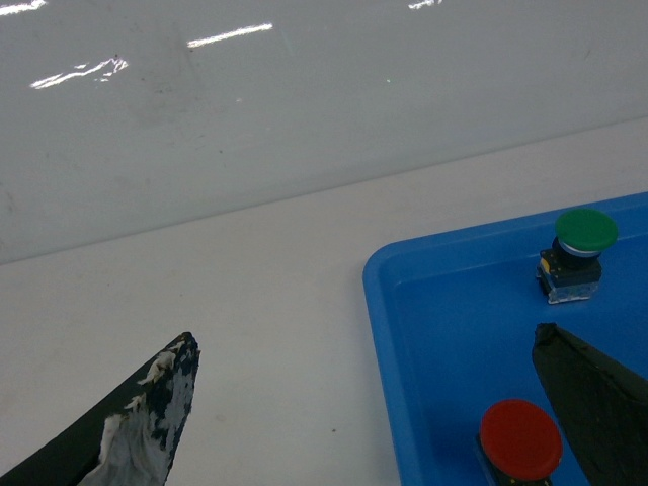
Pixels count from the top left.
**In the tool frame, what's the up-or-down component of the offset to the red button at (518,434) from the tool axis, in centimeters?**
That's 11.0 cm down, gripper frame.

**Suppose you drive the end effector forward by 10 cm. Would you still come up short of the red button at (518,434)? True or false?**
False.

**Q: lateral offset of the red button at (518,434) from the end effector's fingertips. In centimeters, please.**
8.4 cm right, more or less.

